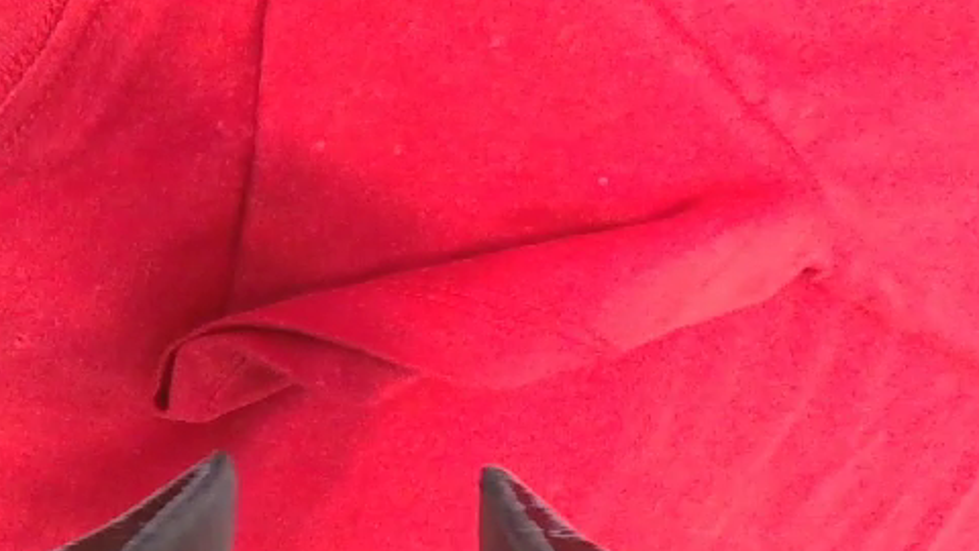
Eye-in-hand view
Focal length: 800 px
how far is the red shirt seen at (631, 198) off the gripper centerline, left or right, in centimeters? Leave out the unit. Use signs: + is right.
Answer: 7.7
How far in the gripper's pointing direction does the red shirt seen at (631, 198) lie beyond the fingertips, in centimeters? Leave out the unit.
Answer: 11.4
